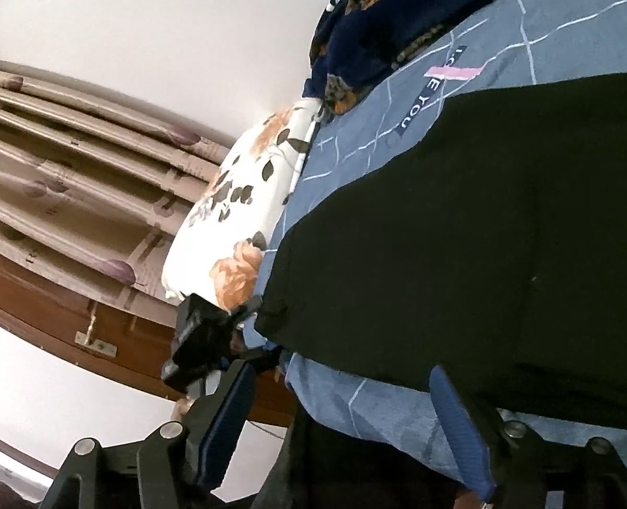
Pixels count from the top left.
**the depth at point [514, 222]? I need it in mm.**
150 millimetres.

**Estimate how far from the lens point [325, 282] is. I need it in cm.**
30.8 centimetres.

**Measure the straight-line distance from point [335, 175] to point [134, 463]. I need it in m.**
0.475 metres.

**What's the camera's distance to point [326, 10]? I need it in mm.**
540 millimetres.

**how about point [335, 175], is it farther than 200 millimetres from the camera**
Yes.

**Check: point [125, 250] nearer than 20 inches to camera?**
No.

